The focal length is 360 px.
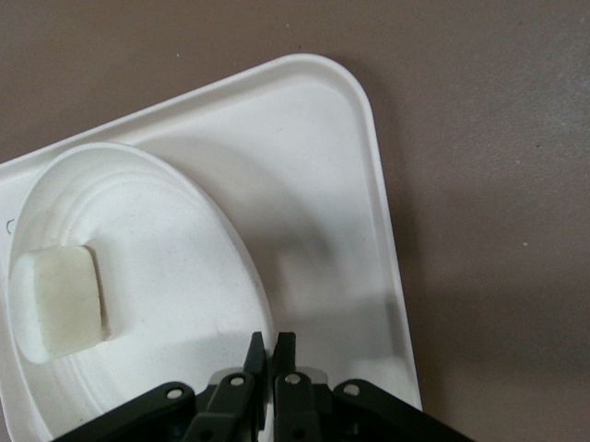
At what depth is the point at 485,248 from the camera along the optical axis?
0.140 m

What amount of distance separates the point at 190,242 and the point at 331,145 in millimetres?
84

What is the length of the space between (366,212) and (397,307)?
0.044 metres

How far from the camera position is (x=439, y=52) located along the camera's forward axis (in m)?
0.139

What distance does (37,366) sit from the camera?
215 mm

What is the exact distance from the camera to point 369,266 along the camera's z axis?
160 mm

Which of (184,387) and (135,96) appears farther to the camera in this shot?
(135,96)

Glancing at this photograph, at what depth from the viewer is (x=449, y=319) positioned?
5.89 inches

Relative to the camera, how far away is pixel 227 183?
0.184 meters

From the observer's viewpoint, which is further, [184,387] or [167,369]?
[167,369]

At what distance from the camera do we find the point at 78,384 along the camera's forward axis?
218 millimetres

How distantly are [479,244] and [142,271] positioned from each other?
16.7 centimetres

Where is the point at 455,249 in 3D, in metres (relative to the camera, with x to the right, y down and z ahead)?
(0.064, 0.011, 0.144)

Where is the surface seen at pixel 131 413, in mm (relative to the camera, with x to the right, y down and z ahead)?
(-47, 54, 100)

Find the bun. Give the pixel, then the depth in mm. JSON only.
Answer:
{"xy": [55, 305], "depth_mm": 190}

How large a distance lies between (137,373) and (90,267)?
0.068 meters

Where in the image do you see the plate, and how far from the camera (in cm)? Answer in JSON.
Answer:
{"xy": [167, 267], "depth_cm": 18.7}

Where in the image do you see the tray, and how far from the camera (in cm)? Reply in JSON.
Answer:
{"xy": [323, 176], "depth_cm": 16.6}

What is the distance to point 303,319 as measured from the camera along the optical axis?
0.176 meters

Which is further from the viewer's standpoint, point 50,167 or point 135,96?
point 135,96
